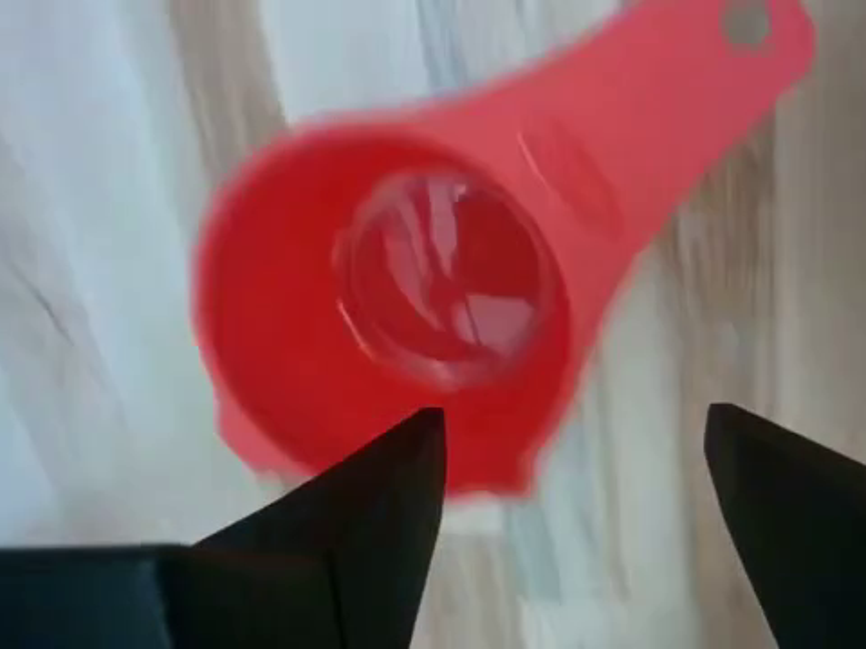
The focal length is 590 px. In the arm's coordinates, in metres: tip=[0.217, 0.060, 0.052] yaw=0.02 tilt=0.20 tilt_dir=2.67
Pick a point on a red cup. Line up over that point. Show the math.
Red cup: at (426, 235)
Where the gripper would land: (581, 402)
Offset right in the image: about -0.048 m
Offset up in the image: about 0.030 m
Image right, in the arm's axes = (cos(yaw), sin(yaw)) = (cos(0.02), sin(0.02)) = (1.000, 0.020)
Image up, in the arm's axes = (-sin(yaw), cos(yaw)) = (-0.020, 1.000)
Move = offset right * image right + offset up * image up = -0.048 * (1.000, 0.020) + 0.030 * (-0.020, 1.000) = (-0.049, 0.029) m
New position = tip + move = (0.217, 0.060) + (-0.049, 0.029) = (0.168, 0.089) m
Length of the move = sqrt((-0.049)^2 + 0.029^2) = 0.057 m
Lined up before the move (within 0.02 m)? 0.057 >= 0.02, so no
